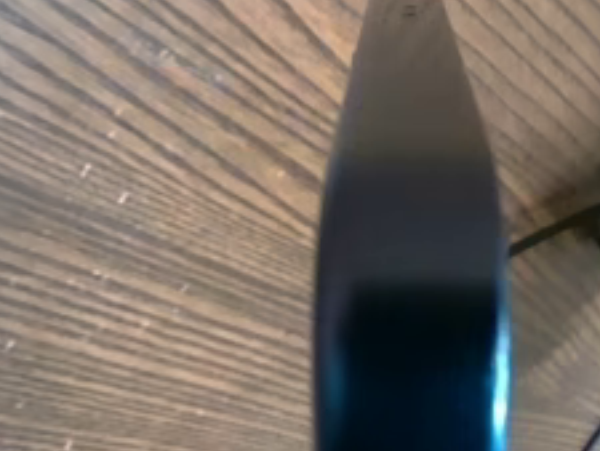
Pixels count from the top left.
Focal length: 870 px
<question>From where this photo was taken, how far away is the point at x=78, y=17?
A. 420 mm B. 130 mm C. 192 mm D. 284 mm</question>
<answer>C</answer>
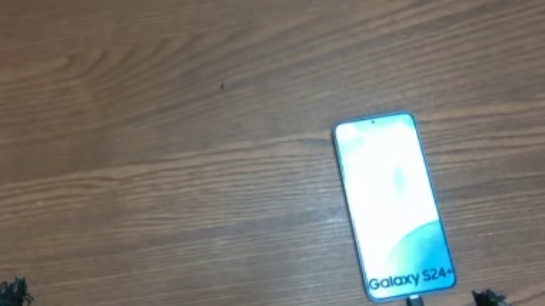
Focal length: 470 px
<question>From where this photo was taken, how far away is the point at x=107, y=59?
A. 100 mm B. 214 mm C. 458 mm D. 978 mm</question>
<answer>C</answer>
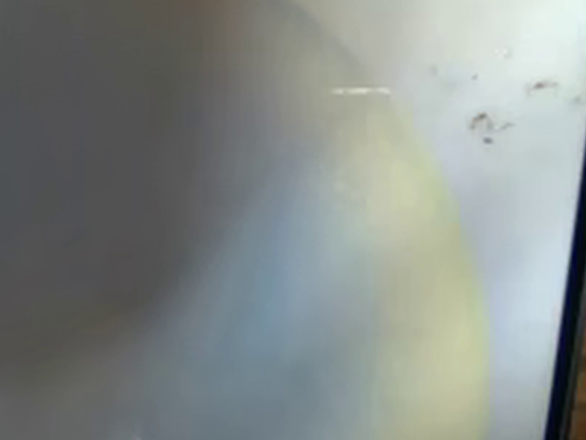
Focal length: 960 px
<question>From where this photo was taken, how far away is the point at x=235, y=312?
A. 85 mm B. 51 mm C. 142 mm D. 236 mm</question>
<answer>A</answer>
